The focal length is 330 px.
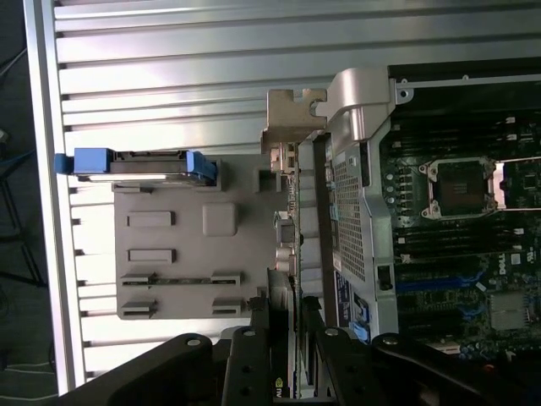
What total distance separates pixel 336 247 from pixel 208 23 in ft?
1.076

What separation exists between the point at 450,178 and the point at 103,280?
462 mm

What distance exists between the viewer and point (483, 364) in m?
0.412

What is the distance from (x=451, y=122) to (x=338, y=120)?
19.5cm

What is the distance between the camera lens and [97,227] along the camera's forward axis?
1.405ft

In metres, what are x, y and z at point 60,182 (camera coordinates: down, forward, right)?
(-0.032, 0.425, -0.270)

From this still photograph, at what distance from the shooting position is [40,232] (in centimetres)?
125.9

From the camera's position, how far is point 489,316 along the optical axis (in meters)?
0.418

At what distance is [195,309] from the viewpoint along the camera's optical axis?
42.3 cm

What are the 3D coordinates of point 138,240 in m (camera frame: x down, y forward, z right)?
(0.042, 0.420, -0.166)

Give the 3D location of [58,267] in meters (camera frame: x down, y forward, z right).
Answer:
(0.078, 0.427, -0.273)

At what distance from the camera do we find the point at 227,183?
423mm

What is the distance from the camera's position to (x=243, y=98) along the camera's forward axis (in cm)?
42.9

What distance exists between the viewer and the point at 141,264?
0.414 m

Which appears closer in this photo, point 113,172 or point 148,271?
point 113,172

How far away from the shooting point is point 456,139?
1.354 ft

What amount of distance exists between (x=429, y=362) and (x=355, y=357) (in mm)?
20

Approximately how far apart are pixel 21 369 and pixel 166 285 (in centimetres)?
134.6

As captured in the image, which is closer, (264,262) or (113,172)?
(113,172)

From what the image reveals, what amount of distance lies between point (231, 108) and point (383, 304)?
0.977ft
